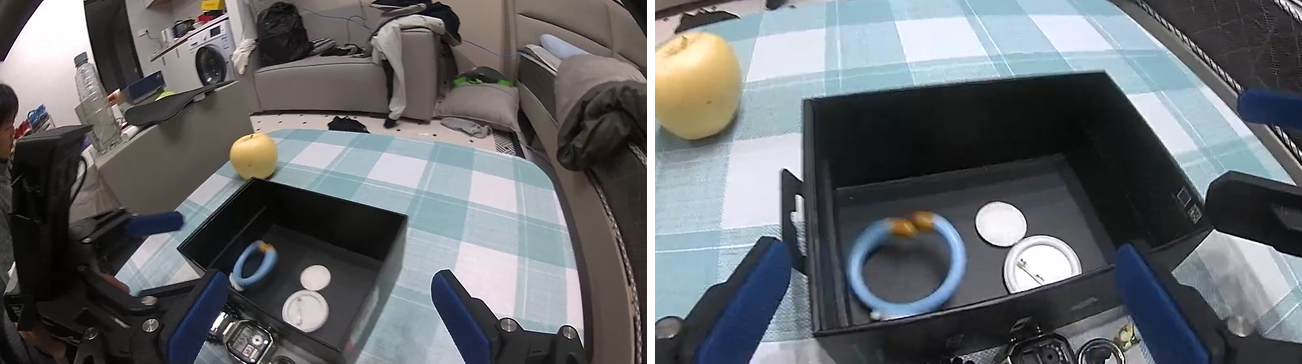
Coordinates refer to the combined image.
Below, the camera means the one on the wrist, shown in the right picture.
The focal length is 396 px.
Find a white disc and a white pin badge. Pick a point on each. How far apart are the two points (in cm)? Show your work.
White disc: pixel (1001, 221), depth ≈ 22.4 cm
White pin badge: pixel (1041, 263), depth ≈ 20.5 cm
Offset across the image ≈ 2.9 cm
Depth offset = 22.4 - 20.5 = 1.9 cm
Straight-line distance = sqrt(offset across the image^2 + depth offset^2) = sqrt(2.9^2 + 1.9^2) = 3.5 cm
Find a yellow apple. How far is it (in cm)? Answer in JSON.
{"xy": [693, 93], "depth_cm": 21.4}
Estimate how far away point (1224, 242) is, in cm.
22.4
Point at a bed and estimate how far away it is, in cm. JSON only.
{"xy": [1272, 5], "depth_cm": 45.0}
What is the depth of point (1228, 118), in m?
0.33
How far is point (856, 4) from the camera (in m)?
0.41
